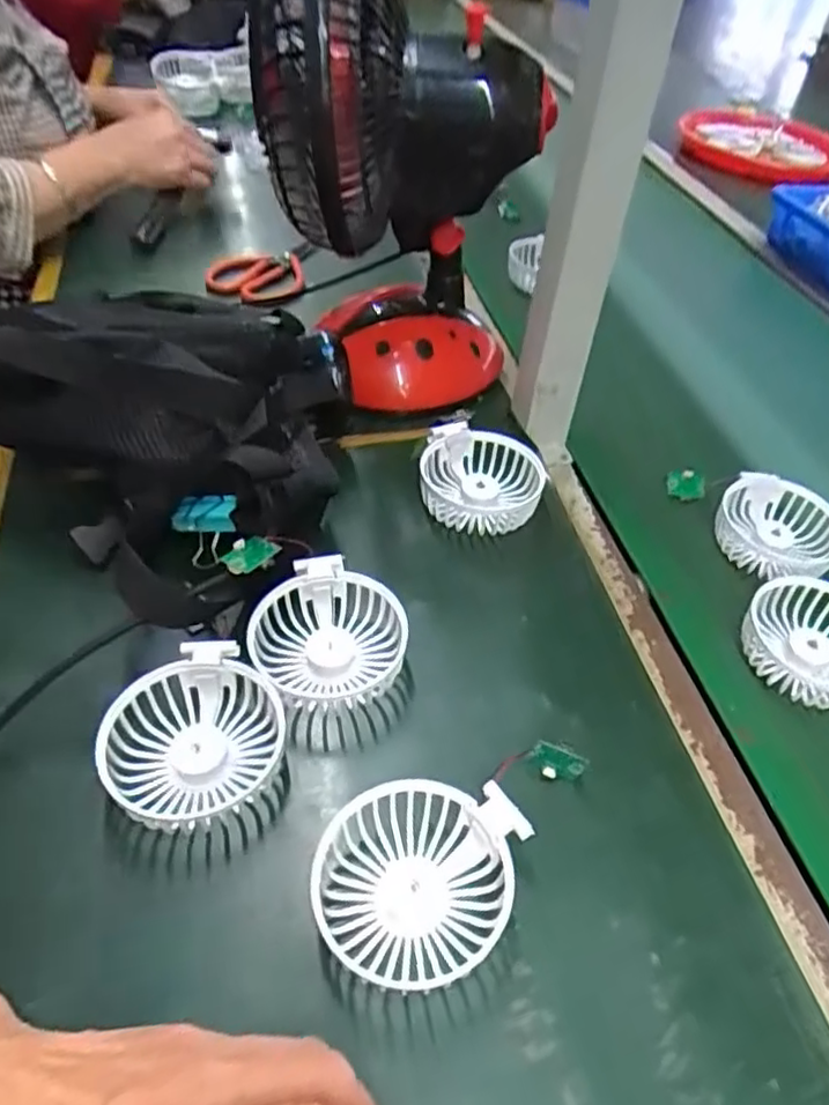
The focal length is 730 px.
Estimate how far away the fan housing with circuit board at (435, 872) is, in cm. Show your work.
Edge pixels: (308, 885), (516, 885)
Real size ≈ 10.0 cm
Apparent size = 516 - 308 = 208 px
Depth = focal length · real size / apparent size = 730 · 10.0 / 208 = 35.1 cm
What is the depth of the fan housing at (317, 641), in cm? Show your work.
Edge pixels: (245, 634), (409, 634)
Real size ≈ 9.7 cm
Apparent size = 409 - 245 = 164 px
Depth = focal length · real size / apparent size = 730 · 9.7 / 164 = 43.2 cm
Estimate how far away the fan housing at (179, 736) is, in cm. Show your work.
Edge pixels: (113, 801), (270, 681)
Real size ≈ 10.4 cm
Apparent size = √((270 - 113)² + (801 - 681)²) = 198 px
Depth = focal length · real size / apparent size = 730 · 10.4 / 198 = 38.3 cm
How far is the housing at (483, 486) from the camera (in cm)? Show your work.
Edge pixels: (419, 479), (549, 479)
Real size ≈ 9.6 cm
Apparent size = 549 - 419 = 130 px
Depth = focal length · real size / apparent size = 730 · 9.6 / 130 = 53.9 cm
